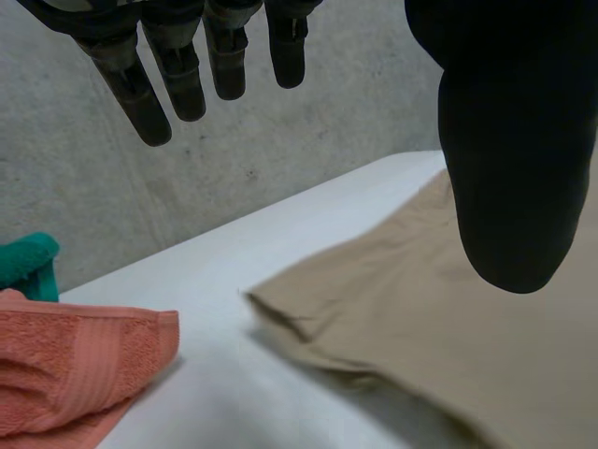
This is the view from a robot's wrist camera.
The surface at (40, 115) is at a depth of 53 centimetres.
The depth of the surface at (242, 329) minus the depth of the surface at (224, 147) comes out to -37 centimetres.
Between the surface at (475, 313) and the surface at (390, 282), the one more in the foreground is the surface at (475, 313).
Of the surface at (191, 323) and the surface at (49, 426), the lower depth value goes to the surface at (49, 426).
